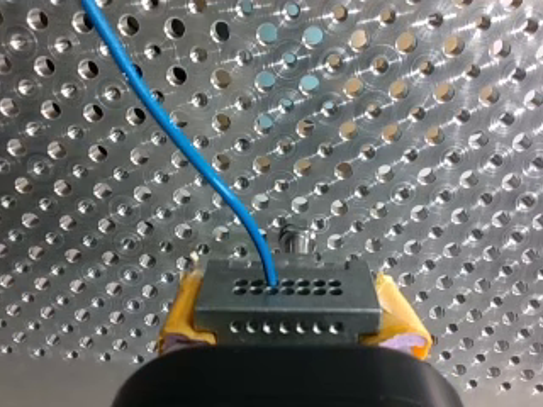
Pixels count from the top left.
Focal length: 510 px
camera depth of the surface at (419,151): 24.5 cm.
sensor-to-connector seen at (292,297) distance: 11.4 cm.
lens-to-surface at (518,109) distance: 23.4 cm.
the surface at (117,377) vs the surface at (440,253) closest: The surface at (440,253).
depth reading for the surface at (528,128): 23.7 cm.
